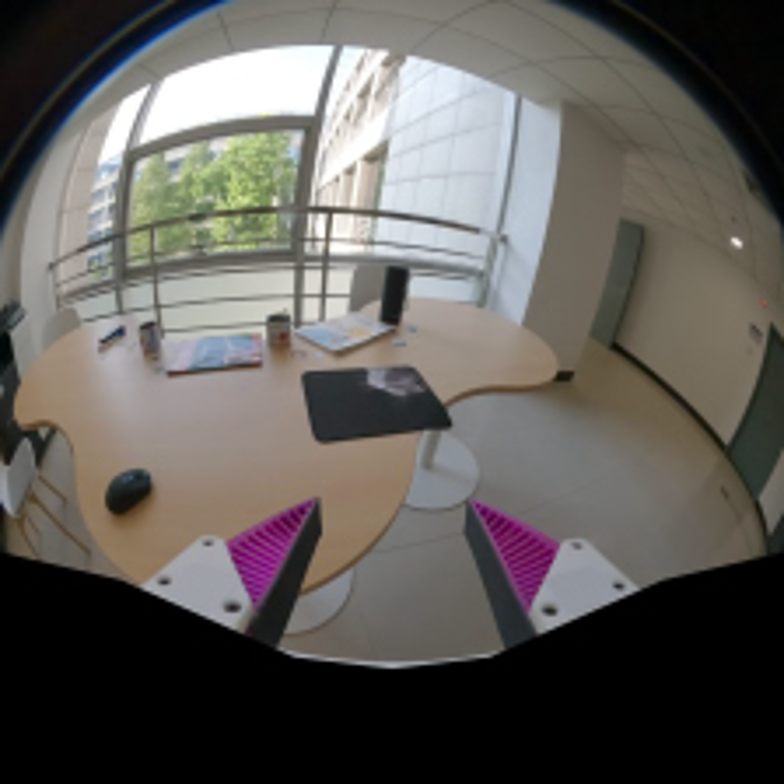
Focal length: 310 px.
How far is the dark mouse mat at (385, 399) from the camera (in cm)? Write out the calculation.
Real size ≈ 28.4 cm
Opposite edges: (308, 408), (430, 394)
Size in pixels = √((430 - 308)² + (408 - 394)²) = 123 px
Depth = focal length · real size / size in pixels = 310 · 28.4 / 123 = 71.6 cm
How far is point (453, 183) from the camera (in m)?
2.648
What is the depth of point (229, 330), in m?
2.026
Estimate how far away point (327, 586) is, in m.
0.932
